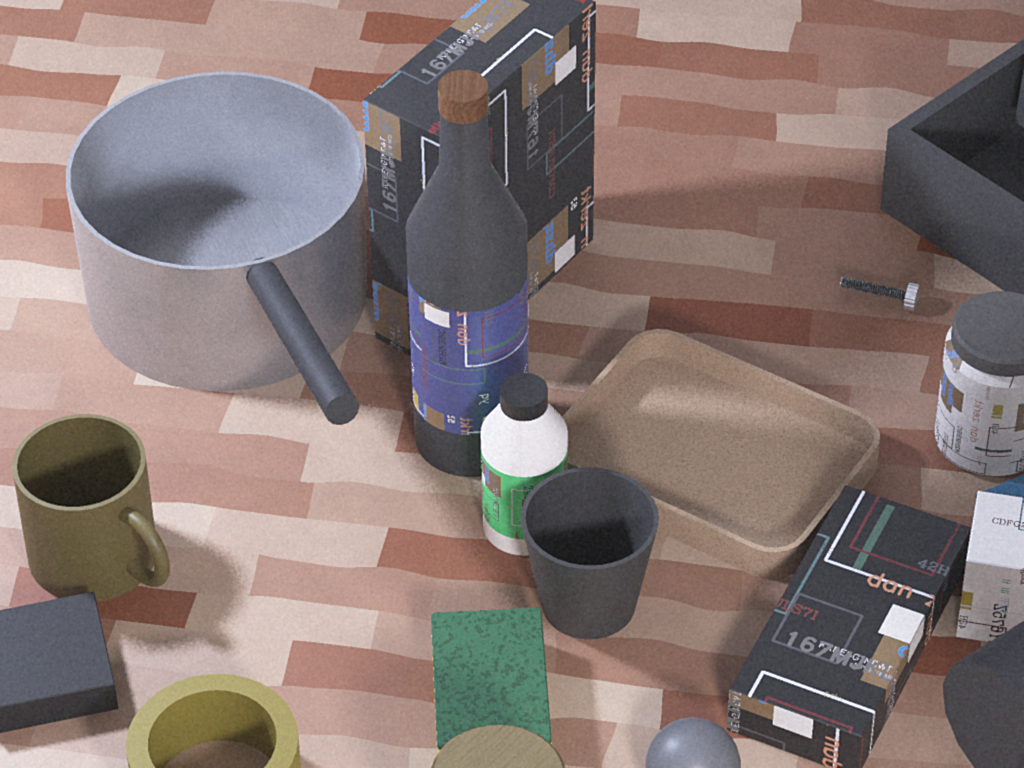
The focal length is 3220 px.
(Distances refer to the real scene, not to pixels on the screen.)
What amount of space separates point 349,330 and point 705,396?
0.249 metres

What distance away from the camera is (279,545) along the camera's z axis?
207.2 cm

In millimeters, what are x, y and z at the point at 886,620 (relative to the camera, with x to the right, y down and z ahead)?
(229, 144, 1970)

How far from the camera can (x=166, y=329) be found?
2134 mm

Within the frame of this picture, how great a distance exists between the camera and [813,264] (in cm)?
225.3

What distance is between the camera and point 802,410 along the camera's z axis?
7.026 ft

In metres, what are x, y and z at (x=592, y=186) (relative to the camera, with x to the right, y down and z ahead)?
(0.056, -0.137, 2.235)

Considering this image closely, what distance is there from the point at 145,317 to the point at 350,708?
1.061ft

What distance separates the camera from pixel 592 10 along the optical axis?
212.3 cm

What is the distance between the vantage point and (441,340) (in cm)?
202.9

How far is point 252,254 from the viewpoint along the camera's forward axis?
226.0 centimetres

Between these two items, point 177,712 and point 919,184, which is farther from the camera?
point 919,184

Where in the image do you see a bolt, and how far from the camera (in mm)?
[885, 291], 2216 mm

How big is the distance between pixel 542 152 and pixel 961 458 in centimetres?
34.3

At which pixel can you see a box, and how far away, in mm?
(848, 630), 1964 mm

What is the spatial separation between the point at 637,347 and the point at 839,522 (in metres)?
0.218

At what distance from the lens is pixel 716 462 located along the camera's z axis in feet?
6.941

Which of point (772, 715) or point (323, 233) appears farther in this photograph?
point (323, 233)
